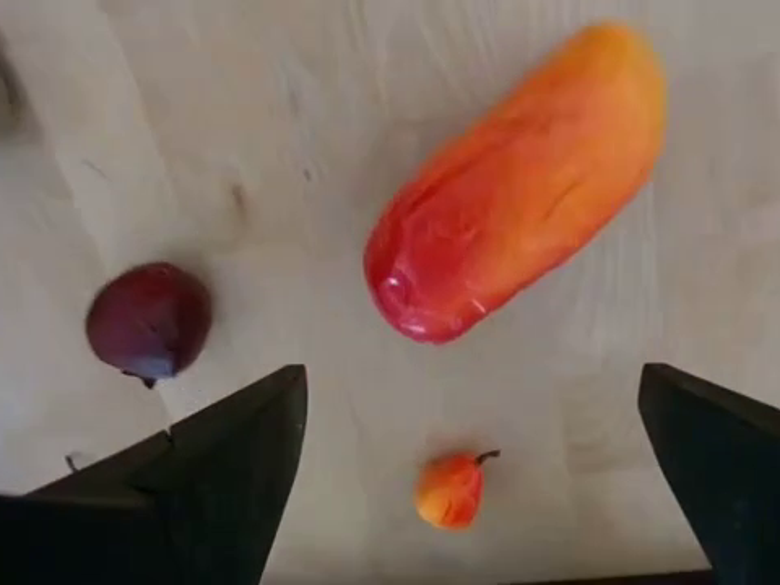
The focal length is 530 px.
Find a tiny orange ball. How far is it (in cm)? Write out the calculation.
Position in the image: (447, 489)
Edge pixels: (436, 527), (463, 450)
Apparent span = √((463 - 436)² + (527 - 450)²) = 82 px
Real span ≈ 3.7 cm
Depth = focal length × real span / apparent span = 530 × 3.7 / 82 = 23.9 cm
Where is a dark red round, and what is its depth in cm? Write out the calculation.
Position in the image: (148, 319)
Edge pixels: (99, 292), (202, 346)
Apparent span = √((202 - 99)² + (346 - 292)²) = 116 px
Real span ≈ 4.5 cm
Depth = focal length × real span / apparent span = 530 × 4.5 / 116 = 20.6 cm
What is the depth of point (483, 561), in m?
0.276
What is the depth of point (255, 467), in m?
0.080
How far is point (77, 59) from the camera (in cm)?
20.6
